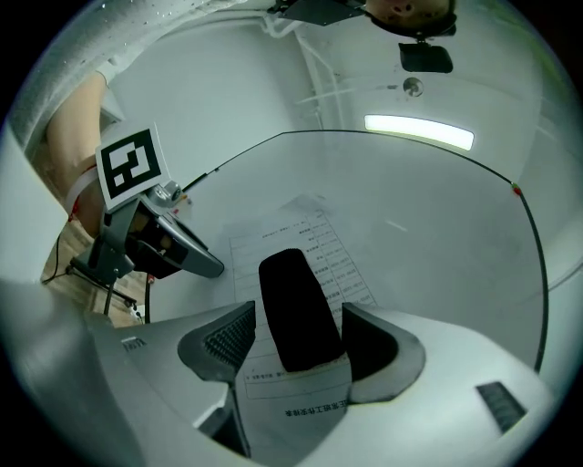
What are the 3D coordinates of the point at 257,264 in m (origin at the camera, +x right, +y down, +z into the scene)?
(-0.049, 0.042, 0.183)

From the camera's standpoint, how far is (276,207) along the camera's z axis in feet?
0.849

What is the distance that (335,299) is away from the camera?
129mm

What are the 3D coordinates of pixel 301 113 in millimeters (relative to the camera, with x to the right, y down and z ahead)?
(138, -1997, 1839)

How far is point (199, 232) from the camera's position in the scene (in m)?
0.294

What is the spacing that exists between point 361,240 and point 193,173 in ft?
2.916

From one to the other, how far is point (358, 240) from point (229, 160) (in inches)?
34.12

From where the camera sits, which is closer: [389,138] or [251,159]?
[389,138]

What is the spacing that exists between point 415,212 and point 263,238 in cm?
24.1

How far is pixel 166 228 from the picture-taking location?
0.107 meters

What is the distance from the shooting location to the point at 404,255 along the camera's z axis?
13.5 cm

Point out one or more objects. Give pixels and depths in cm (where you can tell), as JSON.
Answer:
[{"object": "sheet", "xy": [305, 233], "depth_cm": 19.7}, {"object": "ceiling light", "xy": [419, 130]}]

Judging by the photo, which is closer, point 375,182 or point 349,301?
point 349,301

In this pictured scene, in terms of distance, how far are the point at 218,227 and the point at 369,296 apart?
296 millimetres

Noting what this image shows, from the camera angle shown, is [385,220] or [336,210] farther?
[336,210]

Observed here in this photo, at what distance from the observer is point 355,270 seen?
14.3 centimetres

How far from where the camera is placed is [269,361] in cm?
10.4

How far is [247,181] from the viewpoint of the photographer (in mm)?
393
